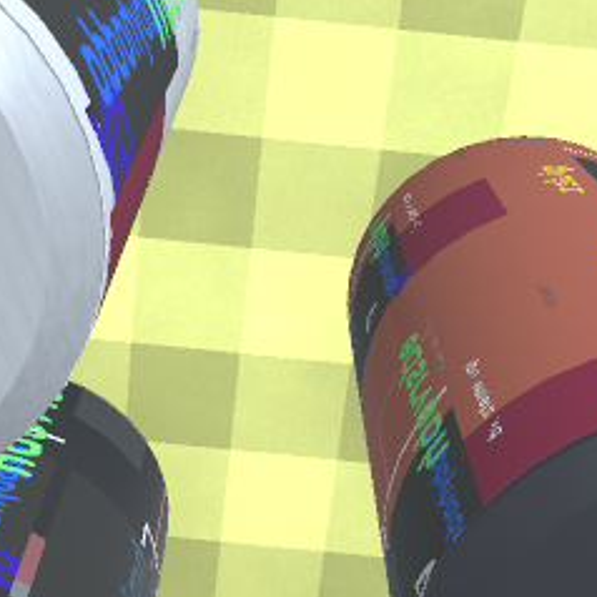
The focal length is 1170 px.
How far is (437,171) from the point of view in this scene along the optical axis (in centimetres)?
21.6

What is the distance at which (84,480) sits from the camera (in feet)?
0.688

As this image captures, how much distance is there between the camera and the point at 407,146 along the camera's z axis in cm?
22.7

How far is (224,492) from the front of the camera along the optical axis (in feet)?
0.831

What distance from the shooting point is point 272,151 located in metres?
0.226
